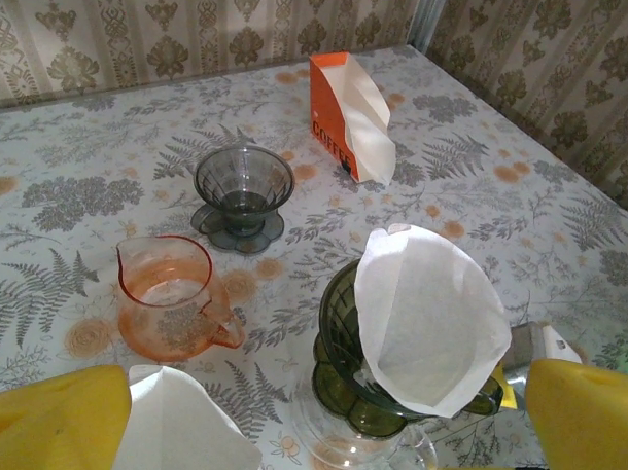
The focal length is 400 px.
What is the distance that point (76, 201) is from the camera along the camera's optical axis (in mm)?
476

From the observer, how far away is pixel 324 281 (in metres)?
0.458

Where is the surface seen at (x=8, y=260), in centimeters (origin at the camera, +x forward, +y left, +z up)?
(41.5, 31.6, -2.7)

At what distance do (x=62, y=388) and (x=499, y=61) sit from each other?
2.979ft

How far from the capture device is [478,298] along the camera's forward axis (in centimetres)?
23.6

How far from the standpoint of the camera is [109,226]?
0.461 m

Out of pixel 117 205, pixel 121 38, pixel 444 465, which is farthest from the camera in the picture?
pixel 121 38

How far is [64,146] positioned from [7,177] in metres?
0.077

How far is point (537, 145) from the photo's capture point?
2.317 ft

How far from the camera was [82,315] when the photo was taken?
1.283 ft

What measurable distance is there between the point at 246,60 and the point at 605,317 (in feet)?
2.282

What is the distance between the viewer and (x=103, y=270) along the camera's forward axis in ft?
1.393

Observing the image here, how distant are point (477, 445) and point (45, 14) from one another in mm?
727

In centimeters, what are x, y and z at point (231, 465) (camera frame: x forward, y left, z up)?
(18.3, 3.8, -10.6)

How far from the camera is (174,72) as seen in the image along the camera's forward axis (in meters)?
0.685

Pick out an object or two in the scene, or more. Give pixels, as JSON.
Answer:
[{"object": "clear glass server", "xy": [352, 455]}, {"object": "dripper", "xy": [342, 331]}, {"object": "orange glass pitcher", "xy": [172, 300]}]

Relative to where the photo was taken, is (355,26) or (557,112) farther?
(355,26)

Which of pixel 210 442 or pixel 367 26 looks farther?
pixel 367 26
